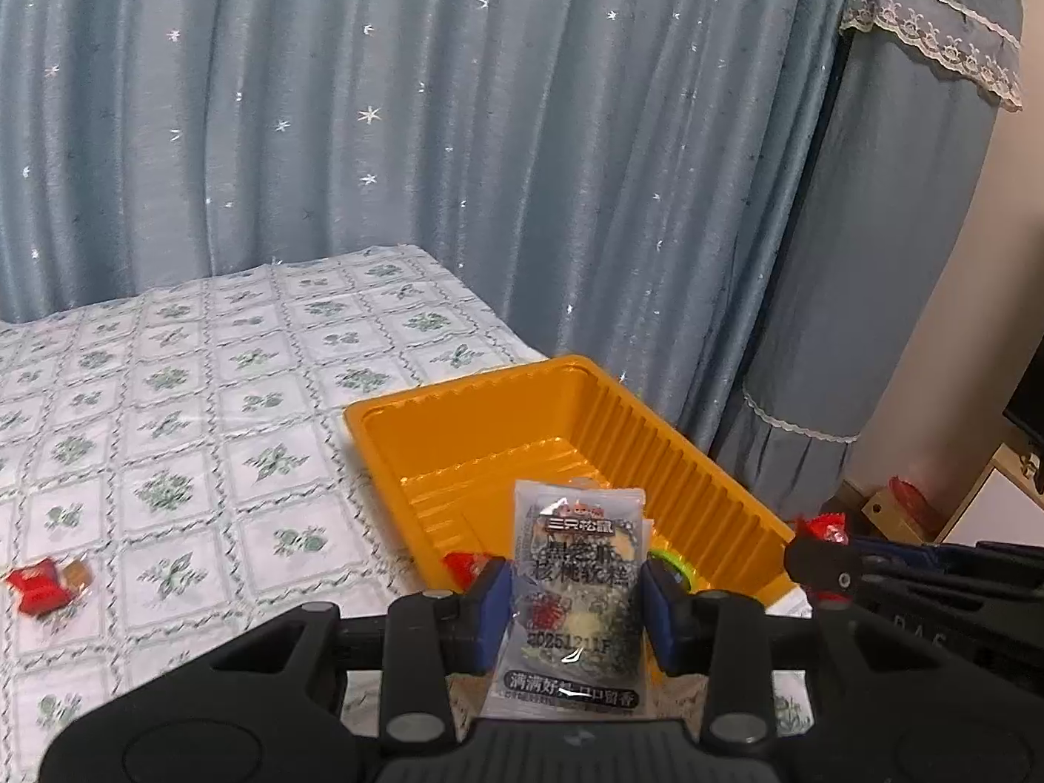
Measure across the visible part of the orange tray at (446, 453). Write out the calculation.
Physical span ≈ 24.5 cm
Edges: (367, 465), (737, 483)
Span in pixels = sqrt((737 - 367)^2 + (483 - 465)^2) = 370 px
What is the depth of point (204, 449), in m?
0.389
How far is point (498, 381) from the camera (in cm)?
43.3
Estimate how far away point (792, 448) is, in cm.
135.3
